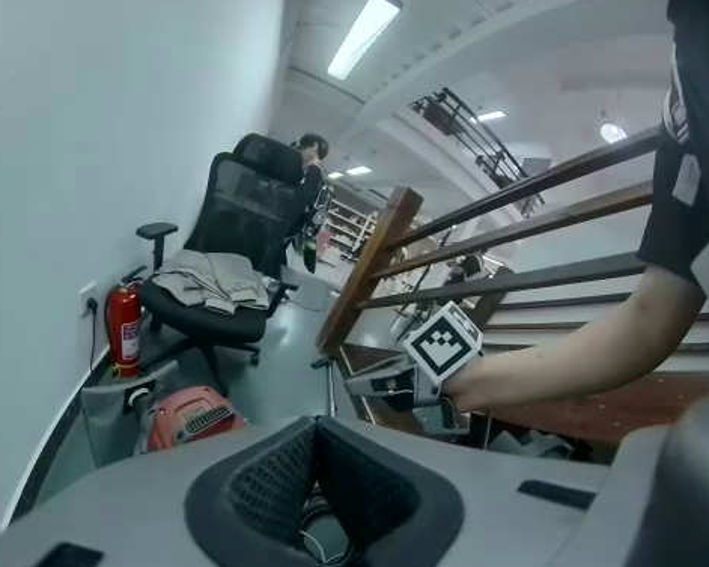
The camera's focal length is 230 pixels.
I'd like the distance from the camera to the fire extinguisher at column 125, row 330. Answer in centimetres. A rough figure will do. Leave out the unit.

60

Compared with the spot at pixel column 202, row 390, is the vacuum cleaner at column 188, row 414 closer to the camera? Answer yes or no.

yes

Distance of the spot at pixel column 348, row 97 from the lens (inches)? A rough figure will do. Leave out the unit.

113

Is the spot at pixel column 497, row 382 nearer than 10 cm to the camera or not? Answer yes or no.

no

